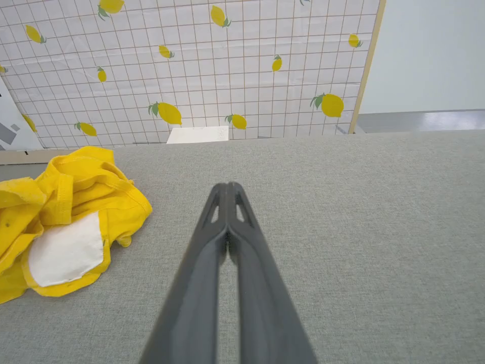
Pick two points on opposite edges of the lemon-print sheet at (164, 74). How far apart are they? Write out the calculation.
Physical span ≈ 122.6 cm
Edges: (0, 74), (362, 74)
Apparent span = 362 - 0 = 362 px
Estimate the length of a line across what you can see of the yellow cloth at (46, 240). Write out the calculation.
Physical span ≈ 10.7 cm
Edges: (19, 178), (69, 292)
Apparent span = √((69 - 19)² + (292 - 178)²) = 124 px
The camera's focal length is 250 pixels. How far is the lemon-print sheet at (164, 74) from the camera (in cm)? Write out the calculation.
Distance = focal length × physical span / apparent span = 250 × 122.6 / 362 = 84.7 cm
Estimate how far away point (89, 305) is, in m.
0.21
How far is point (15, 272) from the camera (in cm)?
20.0
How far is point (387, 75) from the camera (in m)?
0.95
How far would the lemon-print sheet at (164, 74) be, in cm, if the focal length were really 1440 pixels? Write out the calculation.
Distance = focal length × physical span / apparent span = 1440 × 122.6 / 362 = 487.7 cm
